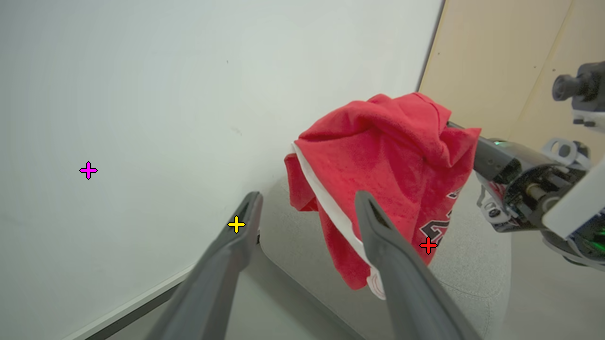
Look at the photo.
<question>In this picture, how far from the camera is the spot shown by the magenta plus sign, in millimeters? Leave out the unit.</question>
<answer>392</answer>
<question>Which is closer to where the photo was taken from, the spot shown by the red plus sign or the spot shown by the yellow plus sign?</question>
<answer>spot shown by the yellow plus sign</answer>
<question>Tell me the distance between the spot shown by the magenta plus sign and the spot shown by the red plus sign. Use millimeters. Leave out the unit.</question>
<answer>524</answer>
